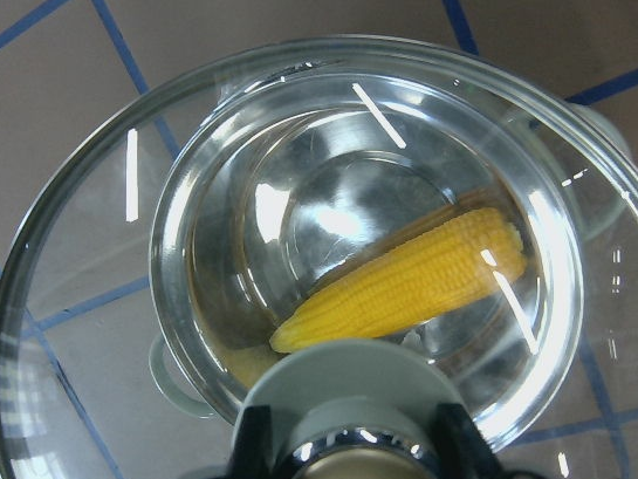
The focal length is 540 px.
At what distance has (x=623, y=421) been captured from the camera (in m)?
0.416

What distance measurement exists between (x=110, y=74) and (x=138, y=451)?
357mm

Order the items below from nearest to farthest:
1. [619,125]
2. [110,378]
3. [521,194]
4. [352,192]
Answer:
1. [521,194]
2. [352,192]
3. [619,125]
4. [110,378]

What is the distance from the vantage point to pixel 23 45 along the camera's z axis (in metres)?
0.452

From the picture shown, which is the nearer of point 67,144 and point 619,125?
point 619,125

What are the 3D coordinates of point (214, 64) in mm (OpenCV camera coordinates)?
(-36, -60, 185)

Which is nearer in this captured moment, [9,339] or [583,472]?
[9,339]

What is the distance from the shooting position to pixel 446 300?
0.320 m

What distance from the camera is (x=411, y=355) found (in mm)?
158

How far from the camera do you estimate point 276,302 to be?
0.331m

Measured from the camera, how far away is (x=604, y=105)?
0.354 meters

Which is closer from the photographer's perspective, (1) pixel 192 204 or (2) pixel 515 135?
(2) pixel 515 135

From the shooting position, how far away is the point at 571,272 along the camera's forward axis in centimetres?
24.2

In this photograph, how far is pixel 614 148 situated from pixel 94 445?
54.0 centimetres

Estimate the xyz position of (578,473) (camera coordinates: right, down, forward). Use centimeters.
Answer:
(21.0, 18.9, 43.9)

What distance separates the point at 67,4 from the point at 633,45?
41.8cm

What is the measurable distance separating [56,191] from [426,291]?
0.211 meters

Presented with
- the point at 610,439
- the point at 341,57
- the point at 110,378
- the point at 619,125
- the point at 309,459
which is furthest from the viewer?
the point at 110,378

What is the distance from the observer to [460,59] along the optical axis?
17.5 centimetres

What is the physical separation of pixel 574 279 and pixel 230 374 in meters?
0.177

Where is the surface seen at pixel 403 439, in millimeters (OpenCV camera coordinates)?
(21, 49, 133)

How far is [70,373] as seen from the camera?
517 mm

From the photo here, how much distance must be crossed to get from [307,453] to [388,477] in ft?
0.065
